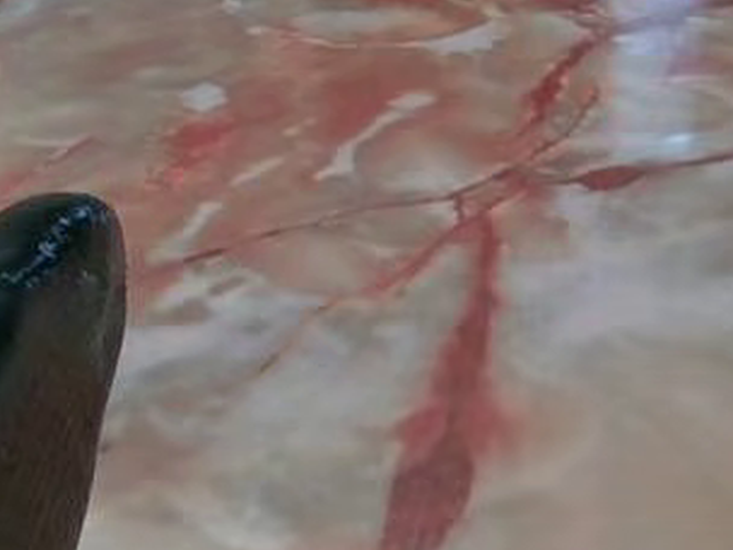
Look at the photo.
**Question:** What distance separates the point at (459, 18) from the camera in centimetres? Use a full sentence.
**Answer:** In this image, the depth of the point at (459, 18) is roughly 46.0 centimeters.

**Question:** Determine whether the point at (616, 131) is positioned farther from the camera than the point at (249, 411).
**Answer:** Yes

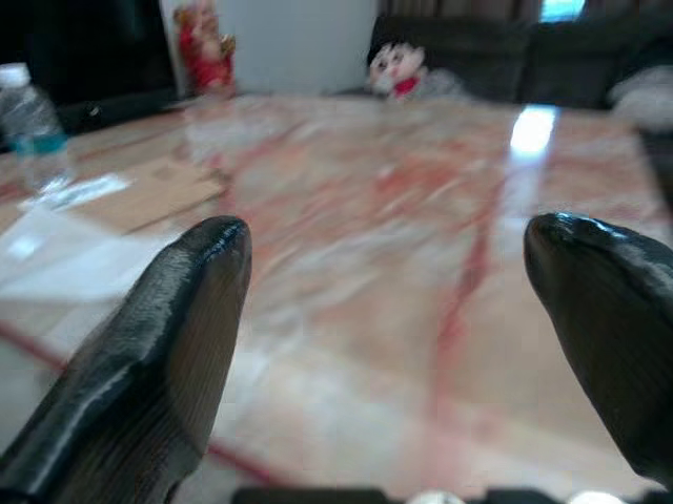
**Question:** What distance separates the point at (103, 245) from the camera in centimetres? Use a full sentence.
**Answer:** In this image, the depth of the point at (103, 245) is roughly 37.4 centimeters.

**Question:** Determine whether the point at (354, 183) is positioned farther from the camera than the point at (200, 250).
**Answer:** Yes

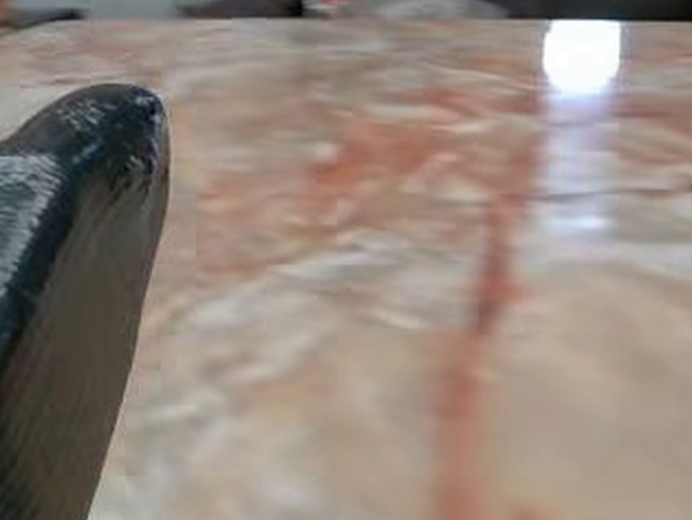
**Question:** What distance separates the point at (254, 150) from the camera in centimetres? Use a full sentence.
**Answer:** In this image, the depth of the point at (254, 150) is roughly 64.1 centimeters.

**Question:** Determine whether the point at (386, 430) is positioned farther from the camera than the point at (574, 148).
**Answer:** No

